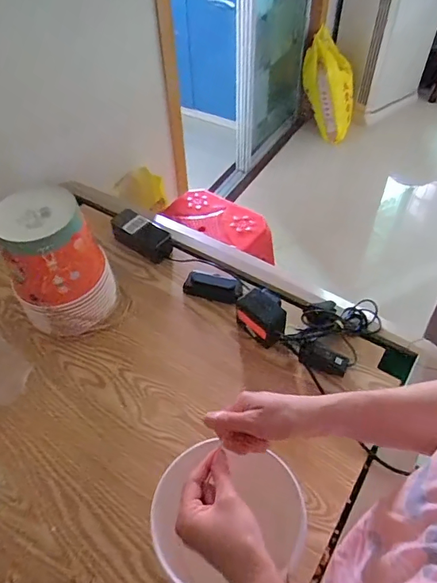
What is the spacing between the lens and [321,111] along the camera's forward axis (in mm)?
2308

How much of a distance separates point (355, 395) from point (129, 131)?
135.8cm

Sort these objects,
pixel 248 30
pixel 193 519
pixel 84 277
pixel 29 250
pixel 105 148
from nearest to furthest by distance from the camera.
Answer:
pixel 193 519
pixel 29 250
pixel 84 277
pixel 105 148
pixel 248 30

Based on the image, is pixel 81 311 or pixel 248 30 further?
pixel 248 30

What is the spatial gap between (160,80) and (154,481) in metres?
1.286

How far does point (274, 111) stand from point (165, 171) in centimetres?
94.4

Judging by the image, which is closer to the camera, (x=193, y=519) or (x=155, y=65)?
(x=193, y=519)

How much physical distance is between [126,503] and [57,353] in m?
0.275

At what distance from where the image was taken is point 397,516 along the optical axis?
0.394 meters

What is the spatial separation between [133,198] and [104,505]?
0.915 m

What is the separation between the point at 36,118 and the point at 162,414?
4.002 feet

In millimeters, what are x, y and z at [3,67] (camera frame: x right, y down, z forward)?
(-660, -685, 1344)

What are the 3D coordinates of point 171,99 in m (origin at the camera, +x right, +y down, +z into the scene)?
(-0.165, -0.670, 1.544)

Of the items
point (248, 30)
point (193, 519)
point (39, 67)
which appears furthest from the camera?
point (248, 30)

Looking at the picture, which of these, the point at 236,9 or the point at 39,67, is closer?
the point at 39,67

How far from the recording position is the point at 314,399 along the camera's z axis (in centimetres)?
45.5

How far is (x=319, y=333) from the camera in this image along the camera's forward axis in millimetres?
742

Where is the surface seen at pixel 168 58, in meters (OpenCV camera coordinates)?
(-0.165, -0.761, 1.445)

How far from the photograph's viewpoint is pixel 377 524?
0.435 metres

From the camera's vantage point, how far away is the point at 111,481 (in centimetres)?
62.8

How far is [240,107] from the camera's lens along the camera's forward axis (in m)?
2.340

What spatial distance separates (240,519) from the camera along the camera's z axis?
388mm

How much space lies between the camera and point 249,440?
0.453 metres
